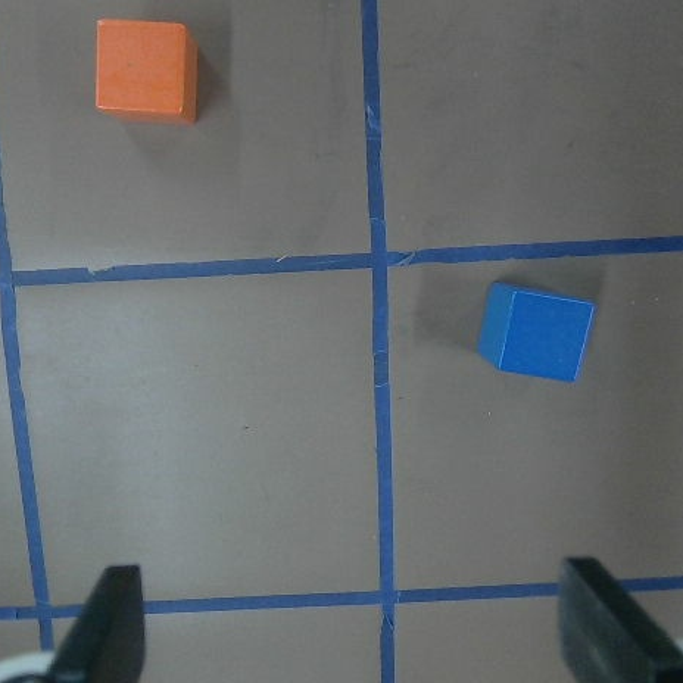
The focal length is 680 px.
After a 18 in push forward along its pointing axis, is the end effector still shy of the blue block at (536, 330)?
no
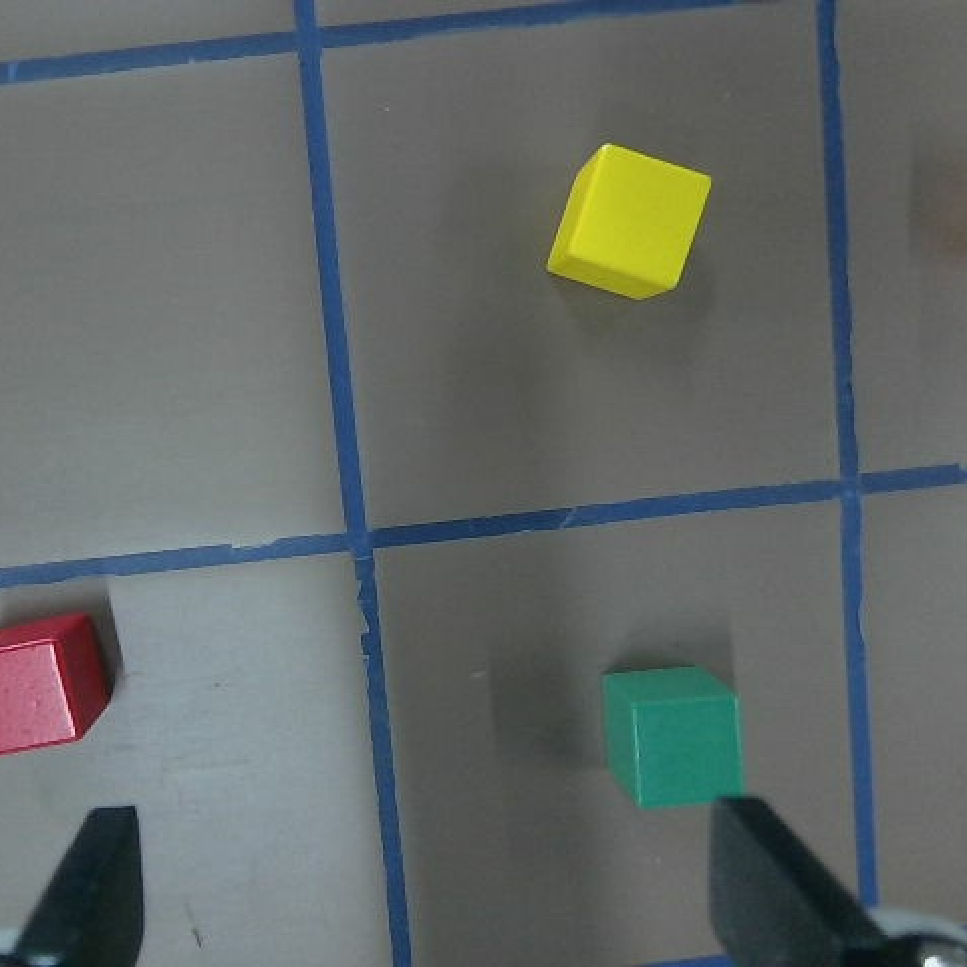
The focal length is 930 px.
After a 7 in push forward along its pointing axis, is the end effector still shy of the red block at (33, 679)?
yes
